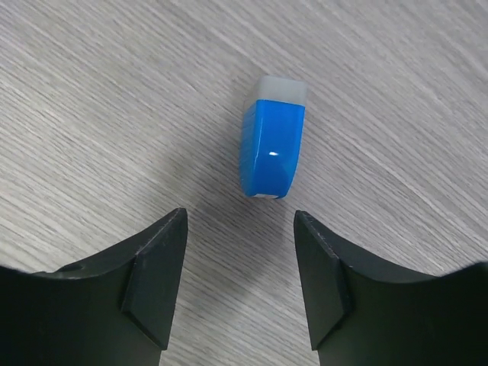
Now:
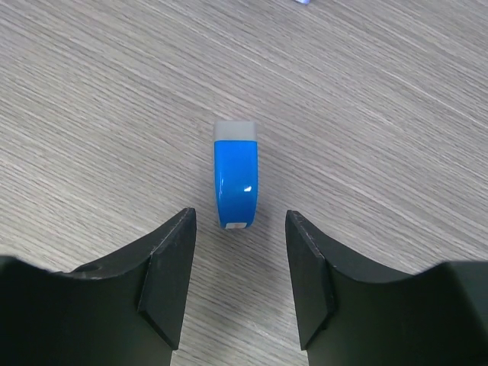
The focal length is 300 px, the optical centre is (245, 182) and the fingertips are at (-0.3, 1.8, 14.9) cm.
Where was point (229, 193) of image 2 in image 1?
[265, 162]
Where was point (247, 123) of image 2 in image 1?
[297, 83]
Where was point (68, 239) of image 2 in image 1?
[75, 182]
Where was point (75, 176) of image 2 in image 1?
[87, 113]
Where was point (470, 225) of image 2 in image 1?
out of view
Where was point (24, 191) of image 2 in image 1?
[27, 122]
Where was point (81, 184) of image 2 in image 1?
[93, 123]
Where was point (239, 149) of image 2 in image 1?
[284, 113]
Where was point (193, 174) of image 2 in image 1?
[220, 129]
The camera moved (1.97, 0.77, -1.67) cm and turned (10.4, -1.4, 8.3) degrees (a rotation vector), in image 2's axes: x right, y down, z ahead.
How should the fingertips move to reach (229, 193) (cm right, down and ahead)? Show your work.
In image 1: (265, 162)
Lens distortion: small
With the camera's turn undone = (265, 162) rotated by (-10.4, 1.4, -8.3) degrees = (273, 213)
Shift in x = 273 − 229 = 44 px
Pixels from centre = 273 − 245 = 28 px
Depth = (focal length × move right − pixels from centre × move ahead) / shift = (300 × 1.97 − 28 × (-1.67)) / 44 = (591 − (-46.76)) / 44 = 637.76 / 44 = 14.5 cm
Right of the camera = (x − centre x) × depth / focal length = (229 − 245) × 14.5 / 300 = -0.8 cm
Down from the camera = (y − centre y) × depth / focal length = (193 − 182) × 14.5 / 300 = 0.5 cm
Offset = (right, down, depth) − fingertips = (-0.8, 0.5, 14.5) − (-0.3, 1.8, 14.9) = (-0.5, -1.3, -0.4) cm
Would the fingertips close on that exact spot? maybe
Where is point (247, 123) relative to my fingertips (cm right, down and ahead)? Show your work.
In image 1: (297, 83)
Lens distortion: small
With the camera's turn undone = (297, 83) rotated by (-10.4, 1.4, -8.3) degrees = (292, 134)
Shift in x = 292 − 247 = 45 px
Pixels from centre = 292 − 245 = 47 px
Depth = (focal length × move right − pixels from centre × move ahead) / shift = (300 × 1.97 − 47 × (-1.67)) / 45 = (591 − (-78.49)) / 45 = 669.49 / 45 = 14.9 cm
Right of the camera = (x − centre x) × depth / focal length = (247 − 245) × 14.9 / 300 = 0.1 cm
Down from the camera = (y − centre y) × depth / focal length = (123 − 182) × 14.9 / 300 = -2.9 cm
Offset = (right, down, depth) − fingertips = (0.1, -2.9, 14.9) − (-0.3, 1.8, 14.9) = (0.4, -4.7, 0.0) cm
Would the fingertips close on that exact spot? no
